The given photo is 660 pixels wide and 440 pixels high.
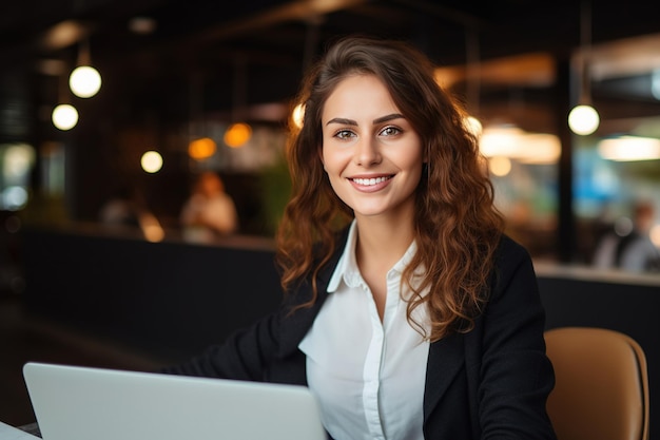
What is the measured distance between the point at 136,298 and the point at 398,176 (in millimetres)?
4840

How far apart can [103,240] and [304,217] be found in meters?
4.93

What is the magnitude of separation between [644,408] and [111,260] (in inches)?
212

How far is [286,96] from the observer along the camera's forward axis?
9609mm

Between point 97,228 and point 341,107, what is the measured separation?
6176 mm

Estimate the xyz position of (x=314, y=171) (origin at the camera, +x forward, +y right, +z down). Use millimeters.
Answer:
(1692, -38, -121)

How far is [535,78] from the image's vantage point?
904cm

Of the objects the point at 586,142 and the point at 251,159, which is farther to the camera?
the point at 251,159

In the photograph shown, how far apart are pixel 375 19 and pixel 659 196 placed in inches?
198

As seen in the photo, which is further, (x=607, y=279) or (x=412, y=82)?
(x=607, y=279)

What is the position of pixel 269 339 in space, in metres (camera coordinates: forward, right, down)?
(1.66, -0.15, 0.29)

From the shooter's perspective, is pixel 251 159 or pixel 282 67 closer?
pixel 282 67

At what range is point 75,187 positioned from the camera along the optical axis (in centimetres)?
953

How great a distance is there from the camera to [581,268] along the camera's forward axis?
135 inches

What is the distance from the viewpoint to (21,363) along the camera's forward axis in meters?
5.61

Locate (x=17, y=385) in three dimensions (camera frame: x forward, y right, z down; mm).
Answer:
(4844, -2226, 1179)

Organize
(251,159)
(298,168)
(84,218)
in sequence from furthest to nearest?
(251,159) > (84,218) > (298,168)

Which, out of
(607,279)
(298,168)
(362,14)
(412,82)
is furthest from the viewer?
(362,14)

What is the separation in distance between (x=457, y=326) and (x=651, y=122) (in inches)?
373

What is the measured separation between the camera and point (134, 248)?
19.2ft

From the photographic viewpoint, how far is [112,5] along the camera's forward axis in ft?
20.0

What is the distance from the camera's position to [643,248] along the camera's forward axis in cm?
573

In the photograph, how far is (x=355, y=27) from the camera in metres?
7.44
